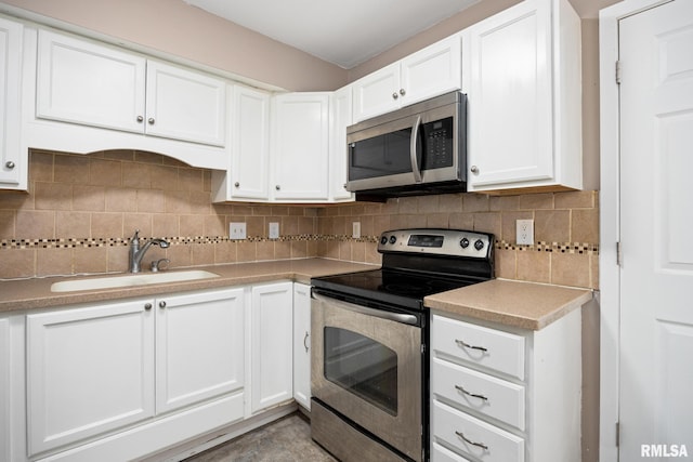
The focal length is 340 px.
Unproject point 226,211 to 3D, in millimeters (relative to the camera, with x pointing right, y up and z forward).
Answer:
(-857, 140, 2436)

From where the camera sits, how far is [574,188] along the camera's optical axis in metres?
1.45

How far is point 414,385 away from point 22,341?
1.54m

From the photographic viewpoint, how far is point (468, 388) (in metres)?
1.22

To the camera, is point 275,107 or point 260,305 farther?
point 275,107

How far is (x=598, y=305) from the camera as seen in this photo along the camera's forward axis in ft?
4.75

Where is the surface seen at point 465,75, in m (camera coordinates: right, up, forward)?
(0.55, 0.72, 1.58)

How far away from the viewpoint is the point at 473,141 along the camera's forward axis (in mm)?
1553

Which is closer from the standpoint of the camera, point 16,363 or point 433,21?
point 16,363

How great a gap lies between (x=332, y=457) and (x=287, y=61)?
2.47 meters

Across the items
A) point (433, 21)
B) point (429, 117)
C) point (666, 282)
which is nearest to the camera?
point (666, 282)

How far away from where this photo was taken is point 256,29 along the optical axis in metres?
2.19

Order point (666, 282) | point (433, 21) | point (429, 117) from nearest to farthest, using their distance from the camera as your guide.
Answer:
point (666, 282) < point (429, 117) < point (433, 21)

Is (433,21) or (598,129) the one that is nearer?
(598,129)

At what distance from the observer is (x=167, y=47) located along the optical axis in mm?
1836

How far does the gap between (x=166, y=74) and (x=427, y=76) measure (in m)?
1.41

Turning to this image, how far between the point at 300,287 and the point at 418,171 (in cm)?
96

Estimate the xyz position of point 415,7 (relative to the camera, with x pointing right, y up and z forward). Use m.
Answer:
(0.39, 1.28, 1.93)

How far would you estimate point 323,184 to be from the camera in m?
2.31

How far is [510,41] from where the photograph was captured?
1.43m

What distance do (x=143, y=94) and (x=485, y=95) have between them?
1715 millimetres

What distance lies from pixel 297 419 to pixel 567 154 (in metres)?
2.08

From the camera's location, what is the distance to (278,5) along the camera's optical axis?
1.93 meters
